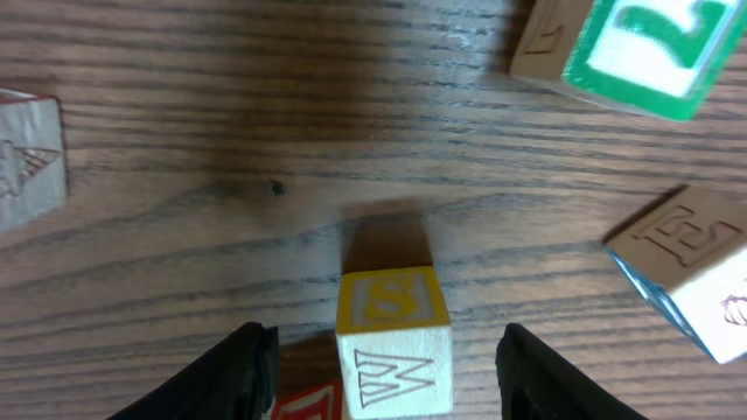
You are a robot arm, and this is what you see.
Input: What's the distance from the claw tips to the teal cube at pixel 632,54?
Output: The teal cube at pixel 632,54 sits 0.085 metres from the gripper's fingertips.
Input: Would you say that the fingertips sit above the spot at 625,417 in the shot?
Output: Yes.
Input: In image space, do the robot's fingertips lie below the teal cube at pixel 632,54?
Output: Yes.
